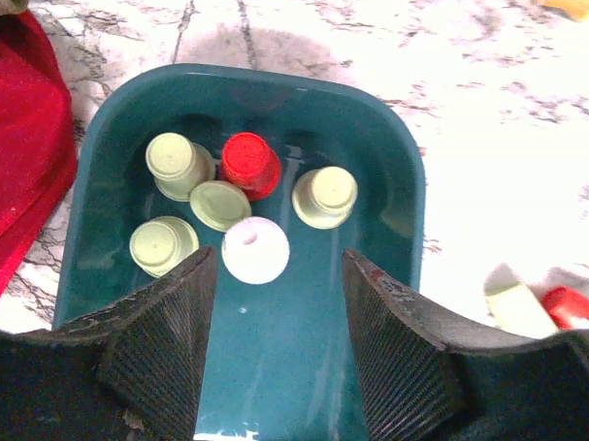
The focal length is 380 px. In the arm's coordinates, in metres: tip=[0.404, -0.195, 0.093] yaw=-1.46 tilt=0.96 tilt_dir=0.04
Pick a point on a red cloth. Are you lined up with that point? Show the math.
Red cloth: pixel (23, 142)
Going straight down, the gripper lands at: (261, 252)
Error right in the image ≈ -0.133 m
Error up in the image ≈ 0.061 m
Image right, in the arm's axes = (cos(yaw), sin(yaw)) = (cos(-1.46), sin(-1.46)) = (0.111, -0.994)
Image up, in the arm's axes = (-sin(yaw), cos(yaw)) = (0.994, 0.111)
Move = error right × image right + error up × image up = -0.133 × (0.111, -0.994) + 0.061 × (0.994, 0.111) = (0.046, 0.139) m
Goal = tip + move = (0.404, -0.195) + (0.046, 0.139) = (0.450, -0.056) m
Length of the move = √(0.046² + 0.139²) = 0.146 m
Lined up (within 0.02 m)? 0.146 ≥ 0.02, so no
